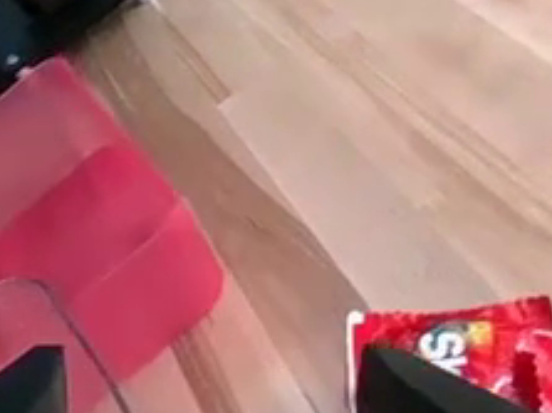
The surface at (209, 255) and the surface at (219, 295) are 2.7 centimeters apart.
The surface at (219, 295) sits 39.4 centimeters from the camera.
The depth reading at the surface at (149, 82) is 52.7 centimeters.
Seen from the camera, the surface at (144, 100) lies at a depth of 51.8 centimeters.
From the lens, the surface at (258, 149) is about 44.6 centimeters away.
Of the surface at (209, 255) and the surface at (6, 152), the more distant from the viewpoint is the surface at (6, 152).
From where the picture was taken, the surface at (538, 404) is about 27.2 centimeters away.
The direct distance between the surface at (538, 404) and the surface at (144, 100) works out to 32.7 centimeters.
